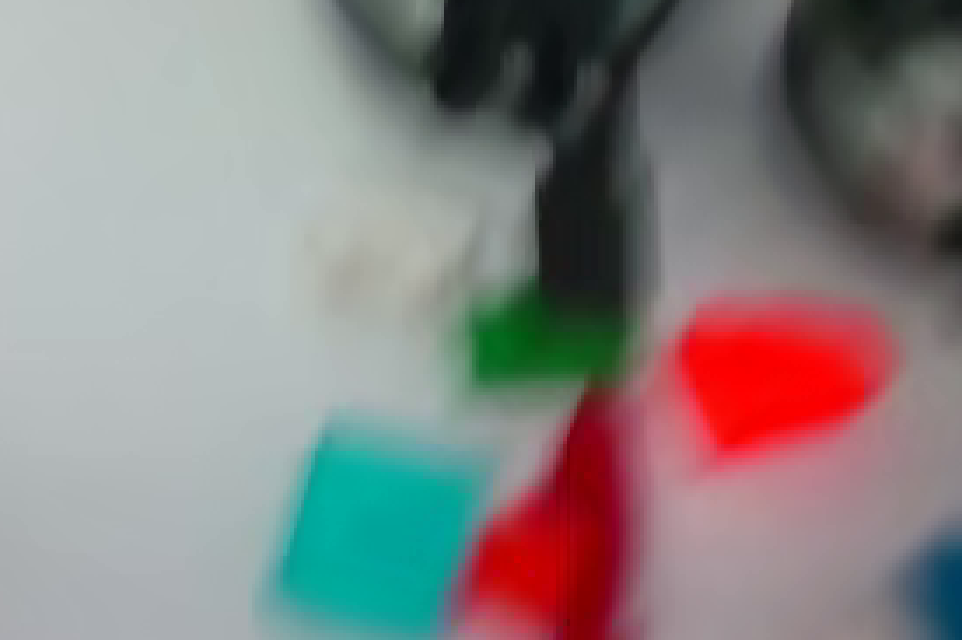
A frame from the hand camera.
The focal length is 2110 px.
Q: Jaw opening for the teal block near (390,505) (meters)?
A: 0.029
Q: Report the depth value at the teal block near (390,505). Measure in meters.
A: 0.359
